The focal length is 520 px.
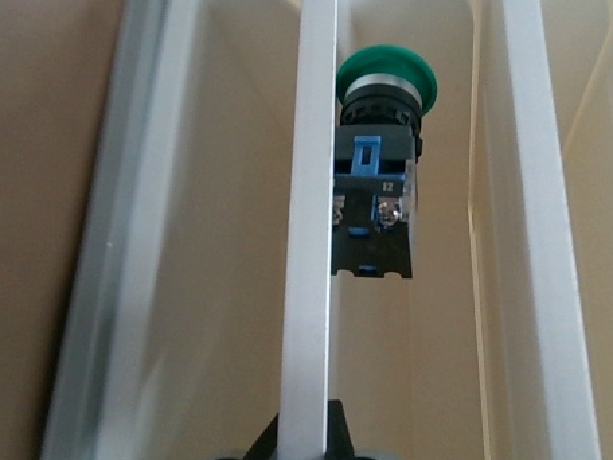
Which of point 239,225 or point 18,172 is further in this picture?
point 239,225

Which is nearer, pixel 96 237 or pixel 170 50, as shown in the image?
pixel 96 237

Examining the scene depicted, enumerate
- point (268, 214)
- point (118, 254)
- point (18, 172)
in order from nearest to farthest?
point (18, 172) < point (118, 254) < point (268, 214)

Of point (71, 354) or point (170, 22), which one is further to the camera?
point (170, 22)

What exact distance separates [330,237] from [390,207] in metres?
0.03

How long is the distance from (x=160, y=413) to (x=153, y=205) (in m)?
0.07

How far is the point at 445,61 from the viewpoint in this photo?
25.1 centimetres

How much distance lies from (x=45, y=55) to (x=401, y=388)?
11.19 inches

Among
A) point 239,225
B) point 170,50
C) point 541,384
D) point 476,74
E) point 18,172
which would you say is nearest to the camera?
point 541,384

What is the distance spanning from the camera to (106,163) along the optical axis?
0.20 metres

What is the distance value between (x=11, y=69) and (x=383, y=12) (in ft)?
0.48

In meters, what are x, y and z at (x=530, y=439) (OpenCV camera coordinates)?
(0.068, 0.064, 0.153)

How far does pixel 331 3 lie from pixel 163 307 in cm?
12.2

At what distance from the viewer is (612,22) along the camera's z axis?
0.758ft

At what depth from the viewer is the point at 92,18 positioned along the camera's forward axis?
20.0 cm

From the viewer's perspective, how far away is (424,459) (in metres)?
0.35

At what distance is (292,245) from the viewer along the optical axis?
5.57 inches

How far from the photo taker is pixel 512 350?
175mm

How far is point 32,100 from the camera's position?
0.17m

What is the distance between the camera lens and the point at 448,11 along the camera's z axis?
8.92 inches

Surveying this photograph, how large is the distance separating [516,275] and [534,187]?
3.1 centimetres

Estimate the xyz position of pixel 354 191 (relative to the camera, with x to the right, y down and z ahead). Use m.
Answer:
(0.015, -0.012, 0.159)

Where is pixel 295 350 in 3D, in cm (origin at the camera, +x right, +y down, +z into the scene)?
(-0.3, 3.0, 13.0)
